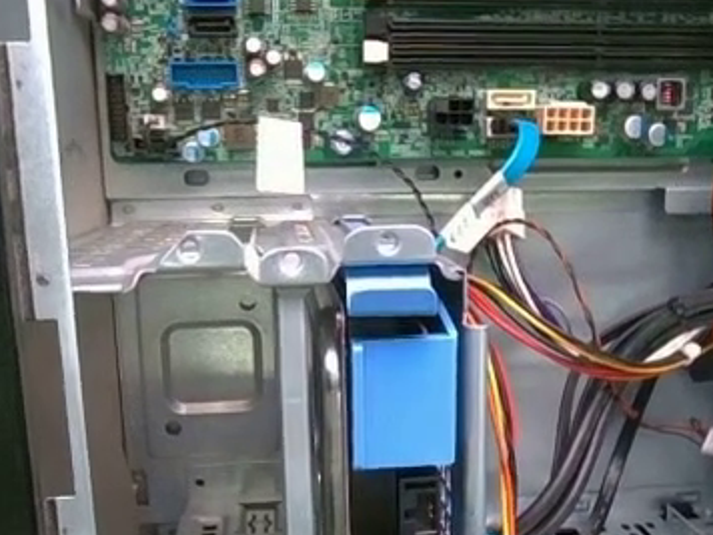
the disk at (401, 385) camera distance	6.2 inches
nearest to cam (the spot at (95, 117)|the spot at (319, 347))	the spot at (319, 347)
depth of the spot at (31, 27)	5.2 inches
